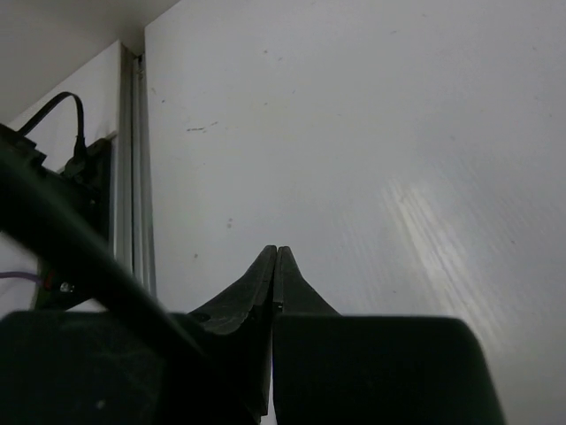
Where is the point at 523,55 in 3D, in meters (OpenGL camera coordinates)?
(0.158, 0.104, -0.232)

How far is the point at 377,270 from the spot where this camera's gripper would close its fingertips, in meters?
0.094

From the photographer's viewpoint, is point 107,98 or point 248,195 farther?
point 107,98

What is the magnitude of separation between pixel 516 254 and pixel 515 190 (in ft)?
0.127

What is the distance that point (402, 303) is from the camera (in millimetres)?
205

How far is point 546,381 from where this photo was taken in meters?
0.163

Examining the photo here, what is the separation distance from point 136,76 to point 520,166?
1.611 feet

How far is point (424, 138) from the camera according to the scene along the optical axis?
9.46 inches

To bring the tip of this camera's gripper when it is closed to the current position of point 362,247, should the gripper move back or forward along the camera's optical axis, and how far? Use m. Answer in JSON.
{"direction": "forward", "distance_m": 0.081}

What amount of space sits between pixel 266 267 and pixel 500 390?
0.142 metres

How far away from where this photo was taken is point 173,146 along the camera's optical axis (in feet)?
1.193

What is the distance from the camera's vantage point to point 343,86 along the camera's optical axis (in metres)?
0.292

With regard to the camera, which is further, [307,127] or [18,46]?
[18,46]

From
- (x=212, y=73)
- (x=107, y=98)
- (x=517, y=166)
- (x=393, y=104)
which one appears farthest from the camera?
(x=107, y=98)

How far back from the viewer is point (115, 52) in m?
0.501

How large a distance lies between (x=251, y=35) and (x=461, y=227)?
0.995 feet

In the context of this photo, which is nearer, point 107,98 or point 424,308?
point 424,308

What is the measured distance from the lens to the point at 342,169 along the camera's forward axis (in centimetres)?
26.0

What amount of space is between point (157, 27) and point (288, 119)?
0.318 meters

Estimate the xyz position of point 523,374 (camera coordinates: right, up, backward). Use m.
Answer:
(0.114, -0.080, -0.168)

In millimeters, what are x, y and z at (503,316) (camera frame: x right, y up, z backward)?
(112, -56, -180)

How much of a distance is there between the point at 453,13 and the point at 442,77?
0.063m

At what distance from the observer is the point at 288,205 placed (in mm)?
269

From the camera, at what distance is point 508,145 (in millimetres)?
214

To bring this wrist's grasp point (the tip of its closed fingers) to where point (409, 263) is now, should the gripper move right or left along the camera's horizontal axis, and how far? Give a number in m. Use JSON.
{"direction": "right", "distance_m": 0.078}

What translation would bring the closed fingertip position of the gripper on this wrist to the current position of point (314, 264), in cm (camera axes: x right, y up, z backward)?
(2.2, -1.8, -9.1)

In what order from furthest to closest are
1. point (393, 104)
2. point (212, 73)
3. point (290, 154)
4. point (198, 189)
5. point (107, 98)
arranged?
point (107, 98) → point (212, 73) → point (198, 189) → point (290, 154) → point (393, 104)
